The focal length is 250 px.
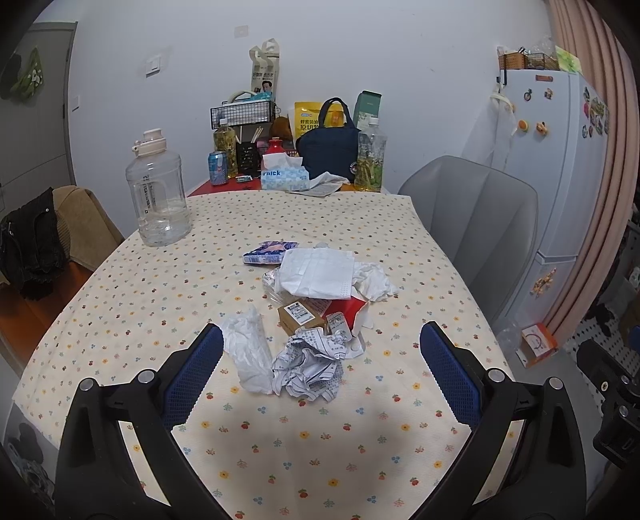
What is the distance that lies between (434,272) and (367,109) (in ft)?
2.77

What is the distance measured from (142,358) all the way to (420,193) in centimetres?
81.5

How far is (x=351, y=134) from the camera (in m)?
0.73

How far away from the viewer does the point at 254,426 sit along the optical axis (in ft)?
0.57

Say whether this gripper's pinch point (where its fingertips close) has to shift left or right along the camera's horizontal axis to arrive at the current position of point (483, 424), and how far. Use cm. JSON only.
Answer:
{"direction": "right", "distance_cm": 4.4}

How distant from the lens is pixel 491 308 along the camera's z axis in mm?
526

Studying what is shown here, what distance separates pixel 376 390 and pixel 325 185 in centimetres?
66.7

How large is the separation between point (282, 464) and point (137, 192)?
1.575 ft

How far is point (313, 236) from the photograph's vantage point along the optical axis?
466mm

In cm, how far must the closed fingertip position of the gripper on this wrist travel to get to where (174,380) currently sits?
8.2

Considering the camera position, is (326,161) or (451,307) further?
(326,161)

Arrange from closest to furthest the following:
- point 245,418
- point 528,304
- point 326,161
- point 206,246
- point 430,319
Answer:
1. point 245,418
2. point 430,319
3. point 206,246
4. point 326,161
5. point 528,304

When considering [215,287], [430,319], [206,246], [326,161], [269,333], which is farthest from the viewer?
[326,161]

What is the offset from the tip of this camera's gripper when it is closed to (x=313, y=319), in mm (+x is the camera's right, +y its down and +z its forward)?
(-7, 32, 123)

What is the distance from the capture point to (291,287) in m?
0.27

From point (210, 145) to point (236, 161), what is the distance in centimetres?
28.1

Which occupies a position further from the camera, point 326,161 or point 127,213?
point 127,213

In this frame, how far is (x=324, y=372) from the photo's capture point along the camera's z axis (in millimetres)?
170

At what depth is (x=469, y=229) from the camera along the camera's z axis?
2.148 ft

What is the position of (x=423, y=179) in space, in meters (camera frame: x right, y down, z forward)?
(0.342, -0.251, 0.735)

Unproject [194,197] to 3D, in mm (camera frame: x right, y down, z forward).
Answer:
(-389, -183, 678)

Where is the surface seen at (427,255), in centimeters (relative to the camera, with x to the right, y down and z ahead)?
(19.8, 0.0, 42.5)

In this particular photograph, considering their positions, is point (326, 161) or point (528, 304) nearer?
point (326, 161)

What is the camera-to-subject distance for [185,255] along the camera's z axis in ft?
1.31

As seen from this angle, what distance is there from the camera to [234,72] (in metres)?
0.83

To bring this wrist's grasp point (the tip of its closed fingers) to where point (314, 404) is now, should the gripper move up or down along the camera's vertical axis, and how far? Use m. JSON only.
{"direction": "down", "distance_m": 0.101}

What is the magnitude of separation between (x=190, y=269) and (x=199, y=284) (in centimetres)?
4.9
